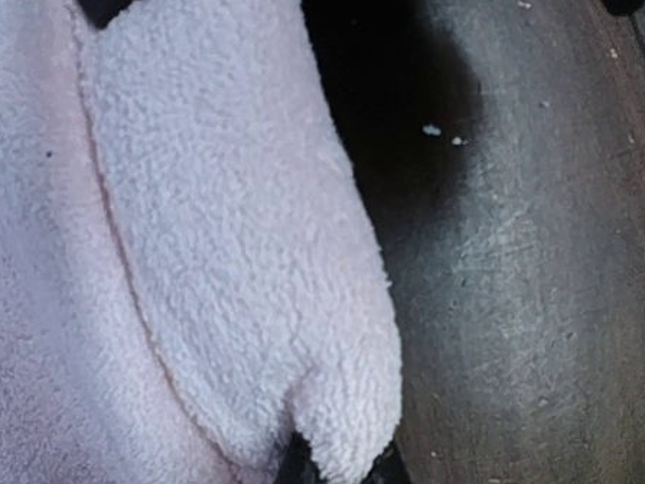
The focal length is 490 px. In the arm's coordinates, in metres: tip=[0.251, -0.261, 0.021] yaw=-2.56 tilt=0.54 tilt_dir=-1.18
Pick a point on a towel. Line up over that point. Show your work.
Towel: pixel (126, 282)
Where the gripper would land: (343, 451)
Offset right in the picture: about -0.046 m
Offset up in the picture: about 0.035 m
Picture right, in the arm's axes = (cos(yaw), sin(yaw)) = (cos(-2.56), sin(-2.56)) = (-0.836, -0.549)
Picture up, in the arm's axes = (-sin(yaw), cos(yaw)) = (0.549, -0.836)
Move = offset right * picture right + offset up * picture up = -0.046 * (-0.836, -0.549) + 0.035 * (0.549, -0.836) = (0.058, -0.004) m
Target = tip + move = (0.251, -0.261) + (0.058, -0.004) = (0.309, -0.265) m
Distance to move = sqrt(0.058^2 + (-0.004)^2) = 0.058 m
Lined up to begin with (within 0.02 m)? 0.058 >= 0.02, so no
